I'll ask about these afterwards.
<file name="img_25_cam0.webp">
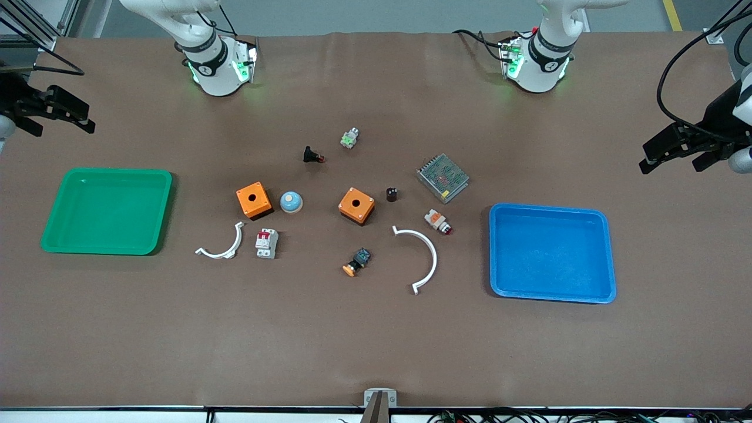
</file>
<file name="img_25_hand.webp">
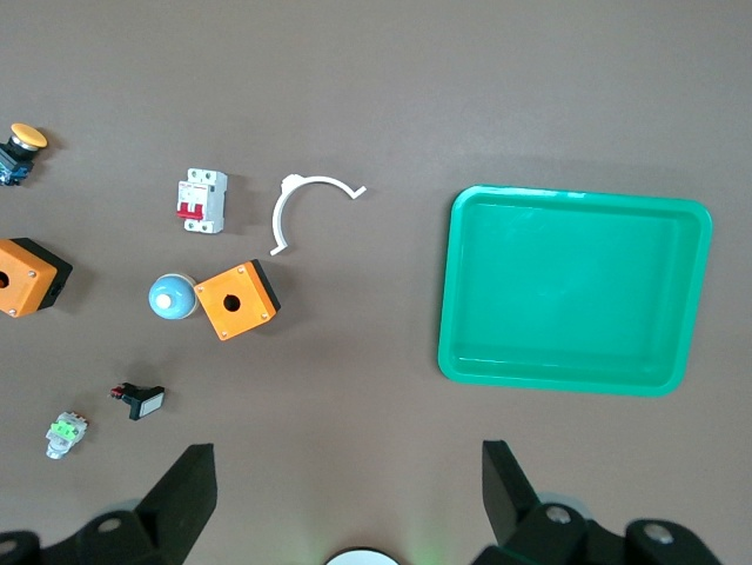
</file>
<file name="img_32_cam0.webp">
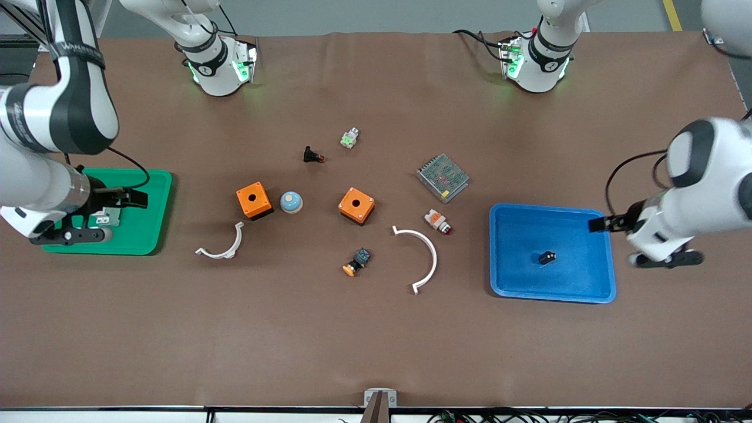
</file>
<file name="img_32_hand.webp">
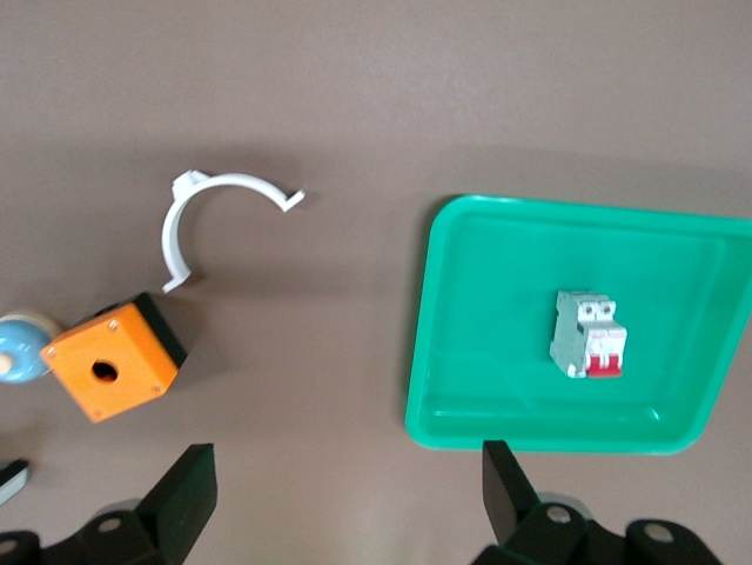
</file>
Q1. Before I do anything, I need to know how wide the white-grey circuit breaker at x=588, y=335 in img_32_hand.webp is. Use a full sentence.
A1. The white-grey circuit breaker at x=588, y=335 in img_32_hand.webp is approximately 6.7 cm in width.

